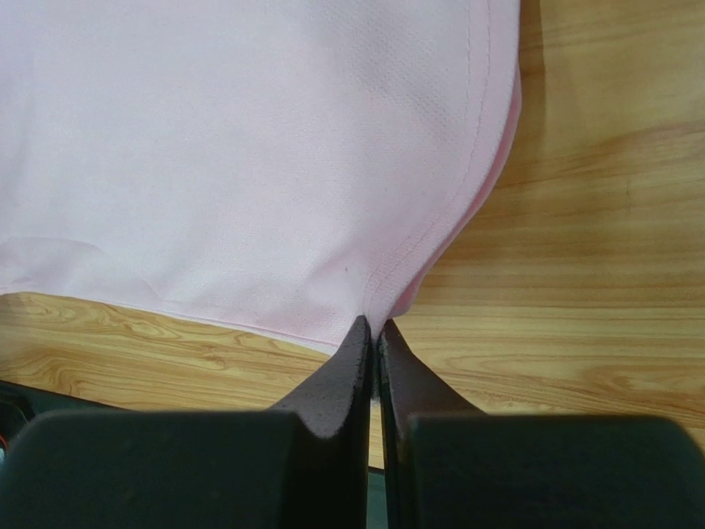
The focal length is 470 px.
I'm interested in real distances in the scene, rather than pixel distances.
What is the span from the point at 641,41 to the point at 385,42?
7.6cm

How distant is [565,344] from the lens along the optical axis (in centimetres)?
17.4

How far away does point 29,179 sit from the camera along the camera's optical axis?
0.949 feet

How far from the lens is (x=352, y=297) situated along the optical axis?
0.209m

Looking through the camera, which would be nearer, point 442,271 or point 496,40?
point 496,40

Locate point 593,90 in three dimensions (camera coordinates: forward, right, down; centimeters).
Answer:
(13.6, 7.2, -5.2)

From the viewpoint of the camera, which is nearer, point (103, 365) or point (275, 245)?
point (275, 245)

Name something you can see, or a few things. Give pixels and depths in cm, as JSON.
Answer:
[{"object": "hem", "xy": [477, 147], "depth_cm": 15.6}]

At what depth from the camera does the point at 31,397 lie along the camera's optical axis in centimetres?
42.8

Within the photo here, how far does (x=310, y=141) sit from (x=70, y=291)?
0.747ft

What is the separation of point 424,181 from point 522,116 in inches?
1.58

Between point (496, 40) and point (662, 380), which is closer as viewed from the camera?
point (496, 40)

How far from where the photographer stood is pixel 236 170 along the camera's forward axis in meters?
0.211

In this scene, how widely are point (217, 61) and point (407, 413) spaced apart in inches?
6.68

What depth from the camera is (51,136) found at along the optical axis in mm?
264

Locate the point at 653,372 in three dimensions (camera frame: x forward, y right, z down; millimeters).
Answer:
(162, 108, 39)

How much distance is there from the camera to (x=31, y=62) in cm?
24.5

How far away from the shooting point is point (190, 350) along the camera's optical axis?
0.952ft
